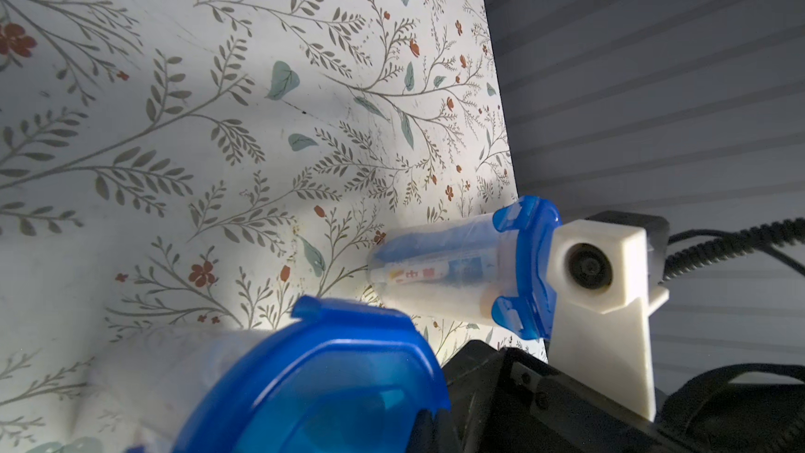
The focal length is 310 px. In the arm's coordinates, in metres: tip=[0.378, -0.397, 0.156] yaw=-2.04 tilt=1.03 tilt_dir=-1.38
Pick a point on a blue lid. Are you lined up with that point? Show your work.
Blue lid: at (524, 313)
Spot straight below the gripper: (231, 353)
Gap right in the picture ≈ 0.105 m
Gap up in the picture ≈ 0.021 m
Picture right, in the arm's axes = (cos(yaw), sin(yaw)) = (cos(-2.04), sin(-2.04)) = (-0.452, -0.892)
Picture up, in the arm's axes = (-sin(yaw), cos(yaw)) = (0.892, -0.452)
Move = gap right × picture right + gap up × picture up = 0.105 × (-0.452, -0.892) + 0.021 × (0.892, -0.452) = (-0.029, -0.103) m
Target = tip + move = (0.378, -0.397) + (-0.029, -0.103) = (0.349, -0.500) m
Length of the move = √((-0.029)² + (-0.103)²) = 0.107 m
Lined up (within 0.02 m)? 0.107 ≥ 0.02, so no
